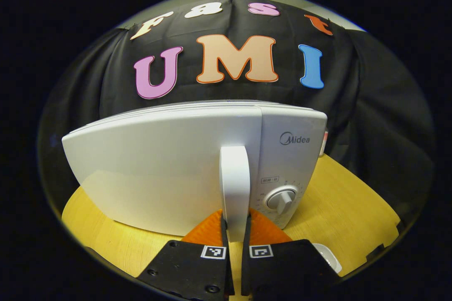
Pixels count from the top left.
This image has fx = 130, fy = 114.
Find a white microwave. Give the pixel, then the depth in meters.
[165, 167], 0.110 m
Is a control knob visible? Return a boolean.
True
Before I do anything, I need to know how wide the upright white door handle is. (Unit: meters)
0.020 m.
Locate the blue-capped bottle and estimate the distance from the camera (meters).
I can't find the blue-capped bottle in this picture.
